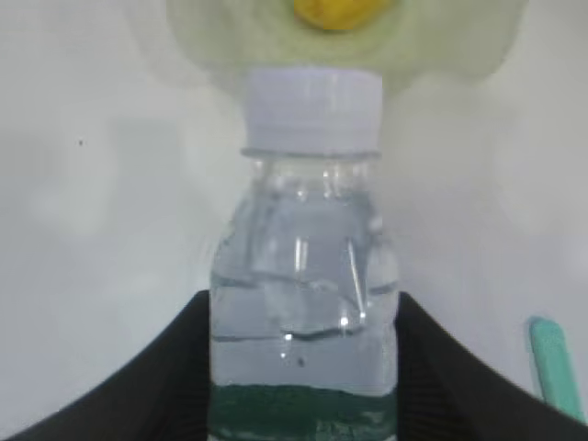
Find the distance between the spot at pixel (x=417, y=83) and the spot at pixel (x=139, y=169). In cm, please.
about 16.9 cm

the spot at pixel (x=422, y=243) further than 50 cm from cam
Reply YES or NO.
NO

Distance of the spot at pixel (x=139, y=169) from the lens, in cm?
about 24.4 cm

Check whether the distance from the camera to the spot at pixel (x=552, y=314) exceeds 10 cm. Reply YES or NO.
YES

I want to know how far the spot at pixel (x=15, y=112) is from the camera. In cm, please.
about 24.7 cm

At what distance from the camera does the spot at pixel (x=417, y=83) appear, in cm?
about 27.3 cm

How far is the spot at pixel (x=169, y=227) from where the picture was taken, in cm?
about 23.6 cm

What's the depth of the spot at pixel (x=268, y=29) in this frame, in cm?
about 27.6 cm

